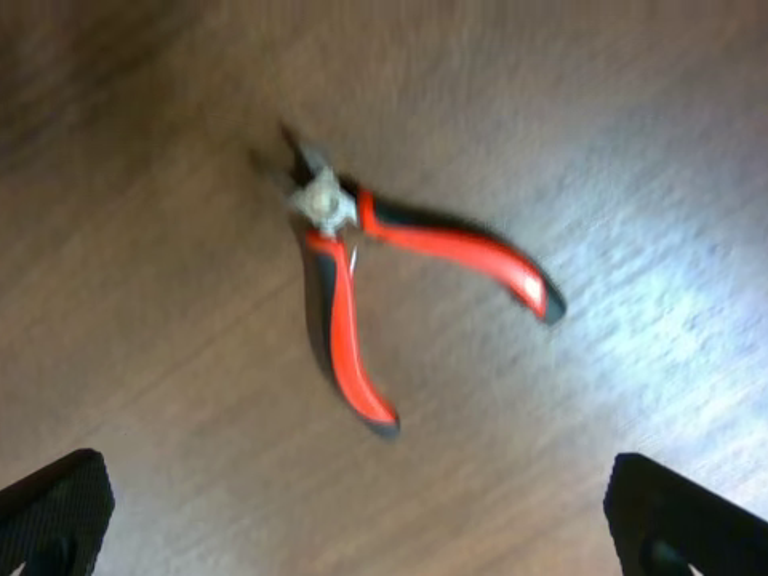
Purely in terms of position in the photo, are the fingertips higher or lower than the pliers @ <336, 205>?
The fingertips are lower in the photo.
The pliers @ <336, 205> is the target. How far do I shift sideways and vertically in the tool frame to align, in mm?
Move the gripper 5 mm left and 27 mm up.
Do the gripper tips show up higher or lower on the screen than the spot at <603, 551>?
In the photo, the gripper tips appear higher than the spot at <603, 551>.
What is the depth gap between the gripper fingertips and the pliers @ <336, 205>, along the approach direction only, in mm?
83 mm from the fingertips.
